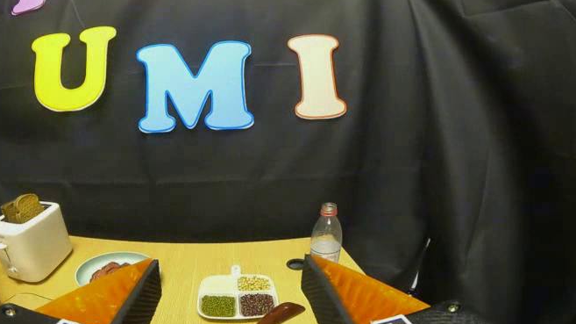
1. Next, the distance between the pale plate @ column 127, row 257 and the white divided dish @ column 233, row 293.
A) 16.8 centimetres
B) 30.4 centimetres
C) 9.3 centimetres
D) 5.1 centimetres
B)
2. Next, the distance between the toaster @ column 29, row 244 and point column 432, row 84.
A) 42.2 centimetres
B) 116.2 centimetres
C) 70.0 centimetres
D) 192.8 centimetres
B)
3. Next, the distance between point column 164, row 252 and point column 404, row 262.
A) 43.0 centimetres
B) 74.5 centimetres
B)
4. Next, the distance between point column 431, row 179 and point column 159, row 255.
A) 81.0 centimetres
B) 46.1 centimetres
A)
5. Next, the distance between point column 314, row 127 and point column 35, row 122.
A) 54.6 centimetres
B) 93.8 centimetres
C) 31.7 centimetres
B)
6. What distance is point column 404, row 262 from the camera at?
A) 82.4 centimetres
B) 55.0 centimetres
A)
